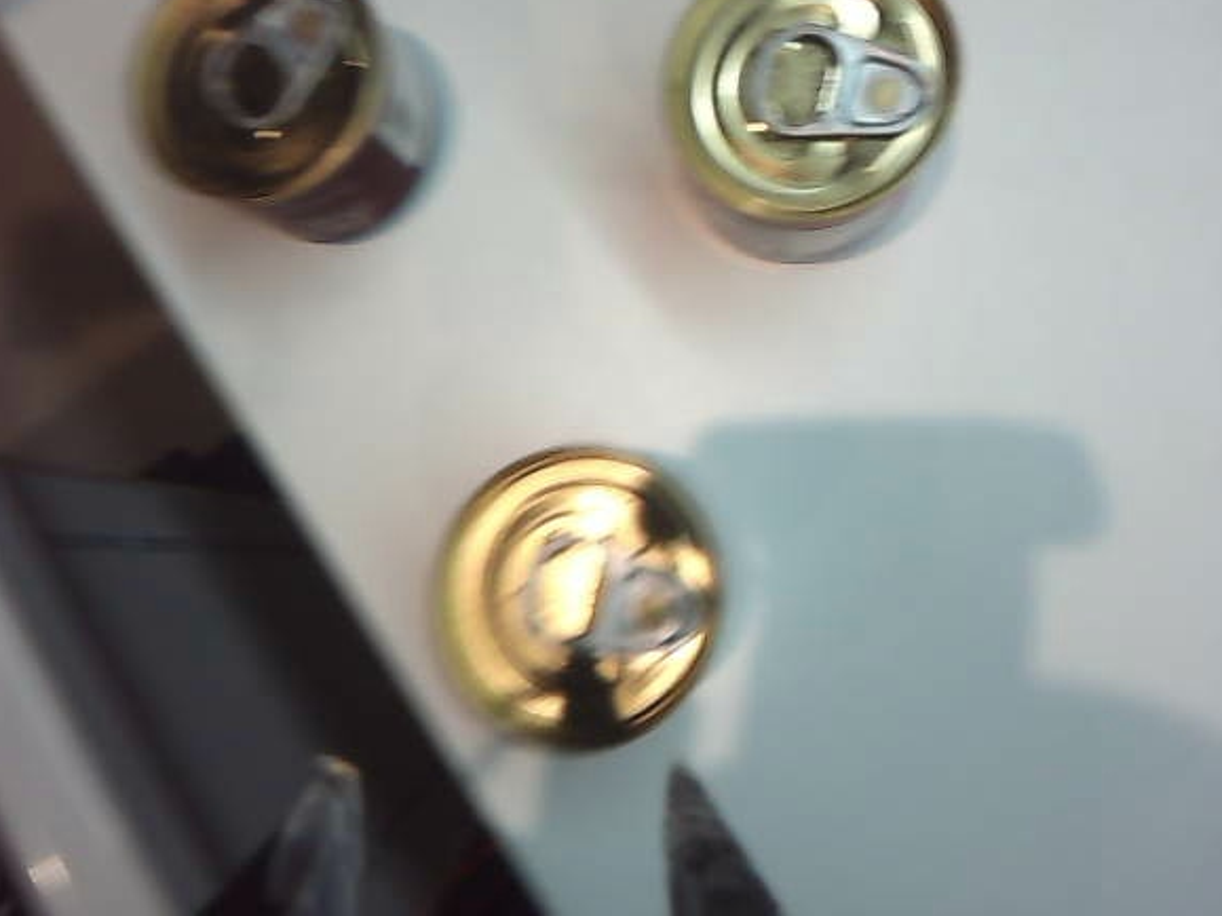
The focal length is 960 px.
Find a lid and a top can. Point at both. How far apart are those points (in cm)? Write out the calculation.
Lid: pixel (579, 604), depth ≈ 18.1 cm
Top can: pixel (813, 55), depth ≈ 18.5 cm
Difference across the image ≈ 11.4 cm
Depth difference = 18.5 - 18.1 = 0.4 cm
Distance = √(difference across the image² + depth difference²) = √(11.4² + 0.4²) = 11.4 cm
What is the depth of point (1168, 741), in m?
0.195
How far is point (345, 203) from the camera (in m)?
0.213
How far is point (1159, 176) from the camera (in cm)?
20.7
